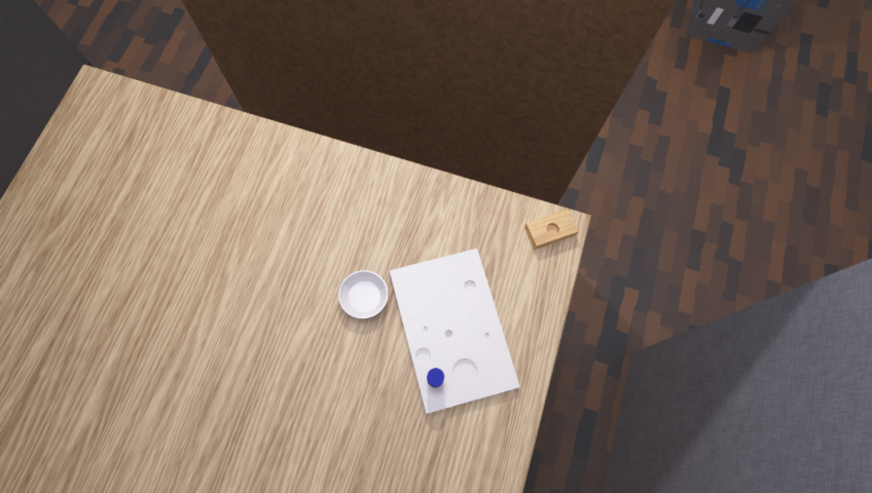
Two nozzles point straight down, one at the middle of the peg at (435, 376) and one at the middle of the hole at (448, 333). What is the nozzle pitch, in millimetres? 66 mm.
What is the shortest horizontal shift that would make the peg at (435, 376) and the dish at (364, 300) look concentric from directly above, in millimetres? 158 mm.
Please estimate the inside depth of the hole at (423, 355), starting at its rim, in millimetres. 6 mm.
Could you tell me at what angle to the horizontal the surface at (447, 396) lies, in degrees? 0 deg.
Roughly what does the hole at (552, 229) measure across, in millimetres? 20 mm.
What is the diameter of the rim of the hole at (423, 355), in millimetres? 22 mm.
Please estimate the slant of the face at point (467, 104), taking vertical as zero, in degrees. 0 deg.
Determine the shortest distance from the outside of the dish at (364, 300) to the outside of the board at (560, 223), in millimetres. 229 mm.
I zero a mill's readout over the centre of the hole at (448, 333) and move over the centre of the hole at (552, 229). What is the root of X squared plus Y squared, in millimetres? 222 mm.
